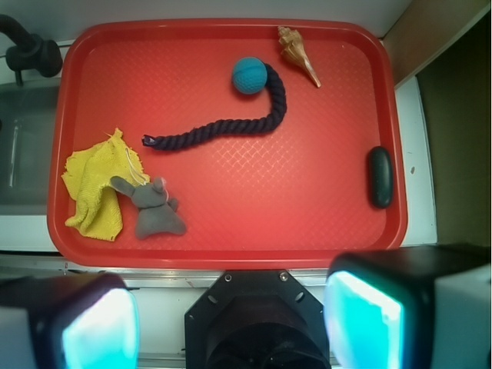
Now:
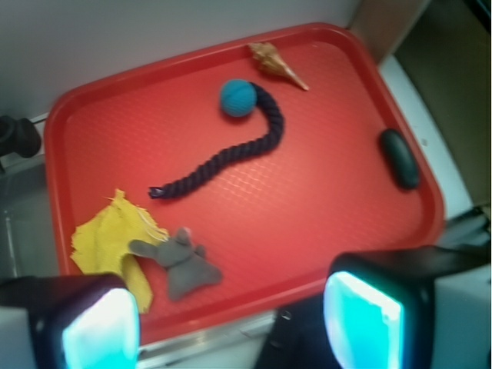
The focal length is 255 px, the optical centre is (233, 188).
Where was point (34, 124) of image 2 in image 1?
[59, 48]
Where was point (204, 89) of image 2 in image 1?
[222, 58]
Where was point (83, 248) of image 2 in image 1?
[73, 171]
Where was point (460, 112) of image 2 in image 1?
[456, 153]
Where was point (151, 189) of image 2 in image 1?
[145, 137]
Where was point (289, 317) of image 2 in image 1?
[229, 280]
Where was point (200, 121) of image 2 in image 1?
[208, 87]
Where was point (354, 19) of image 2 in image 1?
[390, 31]
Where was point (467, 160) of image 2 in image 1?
[447, 200]
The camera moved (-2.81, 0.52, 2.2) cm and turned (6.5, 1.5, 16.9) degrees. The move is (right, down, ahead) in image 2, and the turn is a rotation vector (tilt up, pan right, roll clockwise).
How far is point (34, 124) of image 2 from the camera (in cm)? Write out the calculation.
Match in image 1: (59, 48)
Lens distortion: too large to triangulate
Estimated depth ≈ 30.1 cm
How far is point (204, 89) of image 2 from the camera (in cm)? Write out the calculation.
Match in image 1: (222, 58)
Lens distortion: small
With the camera's turn undone = (222, 58) rotated by (-6.5, -1.5, -16.9) degrees = (184, 101)
Shift in x = 184 − 204 = -20 px
Pixels from centre = 184 − 233 = -49 px
Depth = (focal length × move right − pixels from centre × move ahead) / shift = (255 × (-2.81) − (-49) × 2.2) / (-20) = (-716.55 − (-107.8)) / (-20) = -608.75 / (-20) = 30.4 cm
